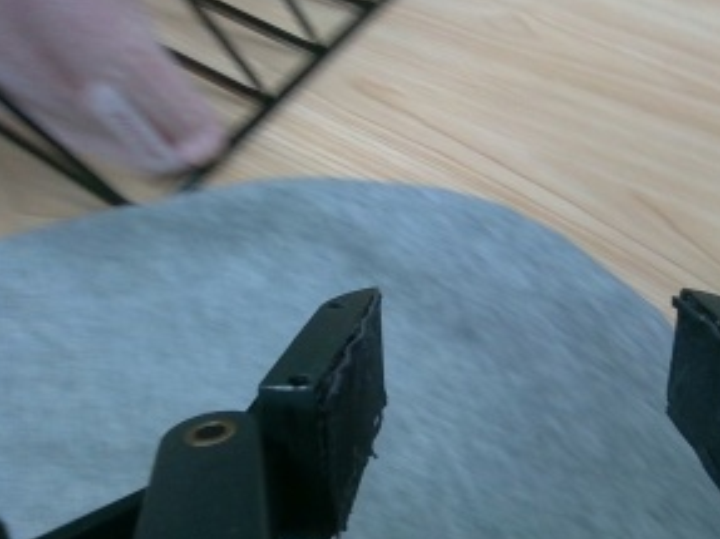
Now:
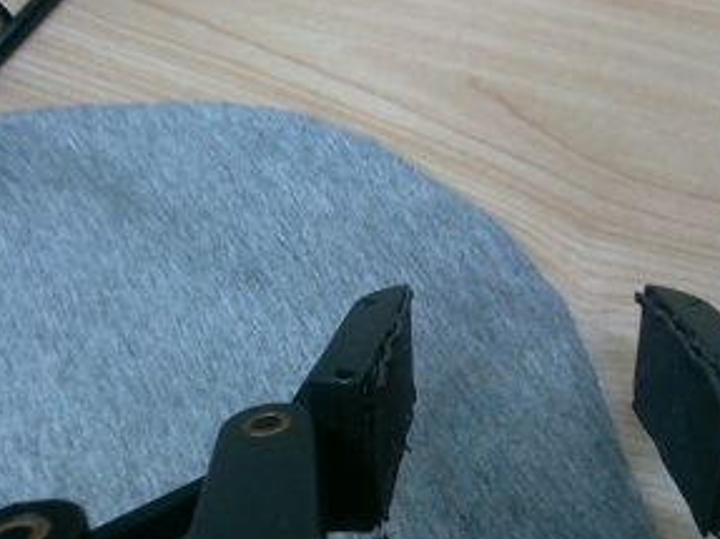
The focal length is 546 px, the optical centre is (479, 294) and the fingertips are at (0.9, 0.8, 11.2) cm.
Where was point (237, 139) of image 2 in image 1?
[456, 221]
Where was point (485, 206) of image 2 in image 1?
[650, 300]
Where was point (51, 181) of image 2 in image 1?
[305, 236]
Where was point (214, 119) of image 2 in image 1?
[437, 201]
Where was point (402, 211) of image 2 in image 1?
[588, 297]
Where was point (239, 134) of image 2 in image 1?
[457, 217]
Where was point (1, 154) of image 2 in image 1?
[268, 210]
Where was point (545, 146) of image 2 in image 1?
[697, 257]
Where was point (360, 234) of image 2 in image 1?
[554, 311]
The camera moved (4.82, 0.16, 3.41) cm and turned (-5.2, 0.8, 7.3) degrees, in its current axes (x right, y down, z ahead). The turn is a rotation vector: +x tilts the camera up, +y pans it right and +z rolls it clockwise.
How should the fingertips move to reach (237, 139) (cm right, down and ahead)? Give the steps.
Match in image 1: (456, 221)
Lens distortion: small
With the camera's turn undone = (456, 221) rotated by (5.2, -0.8, -7.3) degrees = (436, 174)
Parallax in x = 436 − 237 = 199 px
Pixels from centre = 436 − 479 = -43 px
Depth = (focal length × move right − pixels from centre × move ahead) / parallax = (546 × 4.82 − (-43) × 3.41) / 199 = (2631.72 − (-146.63)) / 199 = 2778.35 / 199 = 14.0 cm
Right of the camera = (x − centre x) × depth / focal length = (237 − 479) × 14.0 / 546 = -6.2 cm
Down from the camera = (y − centre y) × depth / focal length = (139 − 294) × 14.0 / 546 = -4.0 cm
Offset = (right, down, depth) − fingertips = (-6.2, -4.0, 14.0) − (0.9, 0.8, 11.2) = (-7.1, -4.8, 2.8) cm
Is that point where the fingertips would close? no
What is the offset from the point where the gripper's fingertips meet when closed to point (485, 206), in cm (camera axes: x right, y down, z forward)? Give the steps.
Match in image 1: (650, 300)
Lens distortion: small
With the camera's turn undone = (650, 300) rotated by (5.2, -0.8, -7.3) degrees = (639, 229)
Parallax in x = 639 − 485 = 154 px
Pixels from centre = 639 − 479 = 160 px
Depth = (focal length × move right − pixels from centre × move ahead) / parallax = (546 × 4.82 − 160 × 3.41) / 154 = (2631.72 − 545.6) / 154 = 2086.12 / 154 = 13.5 cm
Right of the camera = (x − centre x) × depth / focal length = (485 − 479) × 13.5 / 546 = 0.1 cm
Down from the camera = (y − centre y) × depth / focal length = (206 − 294) × 13.5 / 546 = -2.2 cm
Offset = (right, down, depth) − fingertips = (0.1, -2.2, 13.5) − (0.9, 0.8, 11.2) = (-0.8, -3.0, 2.3) cm
Is that point where the fingertips would close? no
